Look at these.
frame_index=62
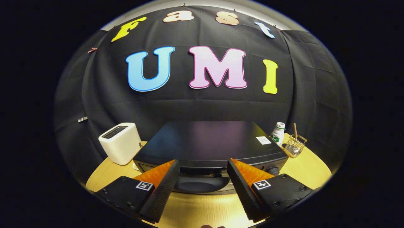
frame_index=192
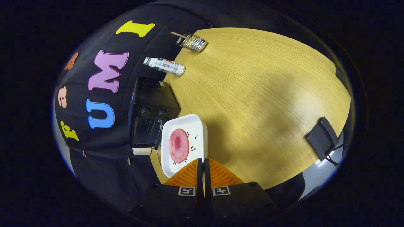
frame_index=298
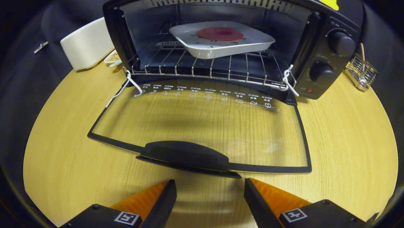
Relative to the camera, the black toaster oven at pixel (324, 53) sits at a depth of 124 millimeters.
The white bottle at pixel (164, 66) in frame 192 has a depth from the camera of 364 millimeters.
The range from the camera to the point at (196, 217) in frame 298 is 128 millimeters.
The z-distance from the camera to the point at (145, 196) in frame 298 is 104 millimeters.
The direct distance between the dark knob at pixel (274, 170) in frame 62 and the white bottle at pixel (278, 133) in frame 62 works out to 234 millimeters.
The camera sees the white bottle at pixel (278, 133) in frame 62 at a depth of 328 millimeters.
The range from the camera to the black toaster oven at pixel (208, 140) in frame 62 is 240 millimeters.
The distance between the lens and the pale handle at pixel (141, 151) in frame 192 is 643 millimeters.
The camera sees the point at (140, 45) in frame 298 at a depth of 200 millimeters.
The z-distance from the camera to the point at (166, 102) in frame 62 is 573 millimeters.
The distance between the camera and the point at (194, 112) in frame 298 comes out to 217 millimeters.
